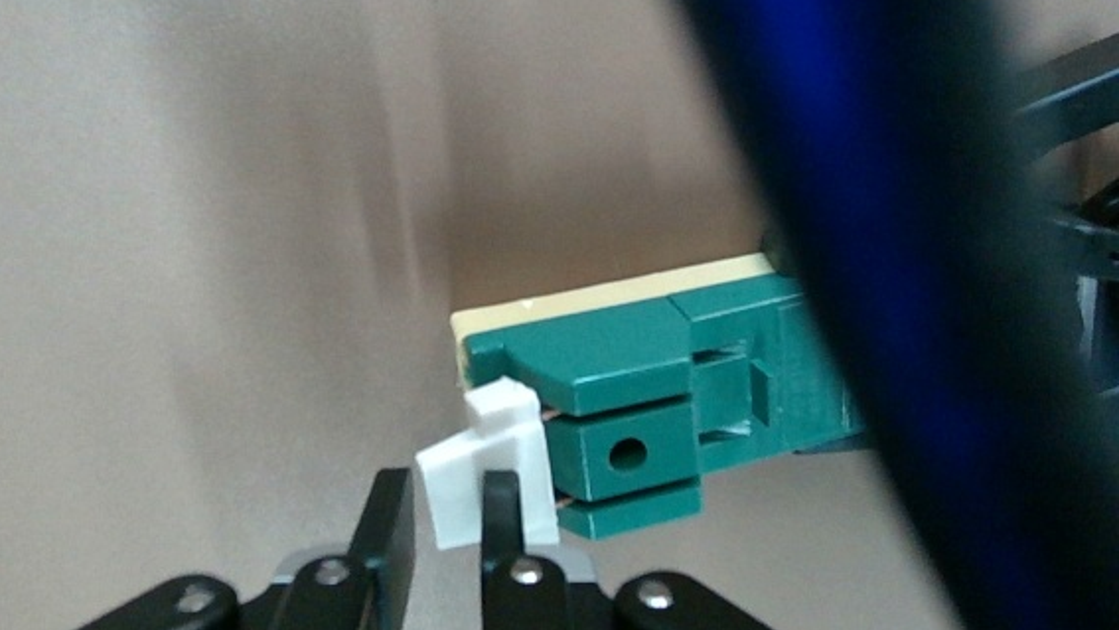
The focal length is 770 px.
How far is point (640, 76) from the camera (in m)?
0.19
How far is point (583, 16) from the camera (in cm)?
18.3
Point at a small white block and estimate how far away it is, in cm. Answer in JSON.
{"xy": [502, 437], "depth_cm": 15.8}
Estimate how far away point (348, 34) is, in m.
0.18
